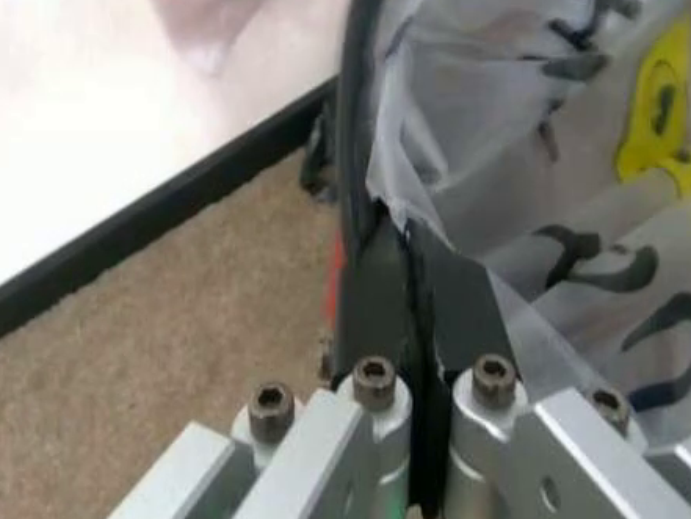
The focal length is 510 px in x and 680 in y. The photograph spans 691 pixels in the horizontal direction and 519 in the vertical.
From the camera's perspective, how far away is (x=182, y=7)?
1.047 feet

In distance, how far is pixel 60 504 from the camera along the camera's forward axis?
45.3 cm

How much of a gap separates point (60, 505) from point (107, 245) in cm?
18.1

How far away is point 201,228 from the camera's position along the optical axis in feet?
1.750

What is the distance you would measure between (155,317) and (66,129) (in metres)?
0.160

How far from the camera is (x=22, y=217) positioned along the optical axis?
0.437 meters

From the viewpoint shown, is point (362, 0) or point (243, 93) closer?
point (362, 0)

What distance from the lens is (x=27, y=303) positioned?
1.644 ft

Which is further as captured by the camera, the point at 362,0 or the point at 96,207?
the point at 96,207

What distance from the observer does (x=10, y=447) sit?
0.473 metres

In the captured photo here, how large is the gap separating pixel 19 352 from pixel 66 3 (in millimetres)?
287

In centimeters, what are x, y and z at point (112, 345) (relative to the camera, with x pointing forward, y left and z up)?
(49.9, 22.6, -6.3)

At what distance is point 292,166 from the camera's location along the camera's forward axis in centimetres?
54.9

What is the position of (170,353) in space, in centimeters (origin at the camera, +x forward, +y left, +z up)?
(49.2, 16.7, -6.7)

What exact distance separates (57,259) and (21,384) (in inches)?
3.81

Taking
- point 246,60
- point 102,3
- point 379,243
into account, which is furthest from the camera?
point 246,60

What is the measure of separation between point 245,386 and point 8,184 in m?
0.231

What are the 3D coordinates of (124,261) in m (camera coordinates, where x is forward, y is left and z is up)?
(0.528, 0.227, -0.001)

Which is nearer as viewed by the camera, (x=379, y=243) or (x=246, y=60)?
(x=379, y=243)

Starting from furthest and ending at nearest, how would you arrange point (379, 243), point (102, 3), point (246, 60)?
1. point (246, 60)
2. point (102, 3)
3. point (379, 243)

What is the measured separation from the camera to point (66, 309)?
1.691 ft

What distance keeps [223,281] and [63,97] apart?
0.190 m

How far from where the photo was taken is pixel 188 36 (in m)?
0.332
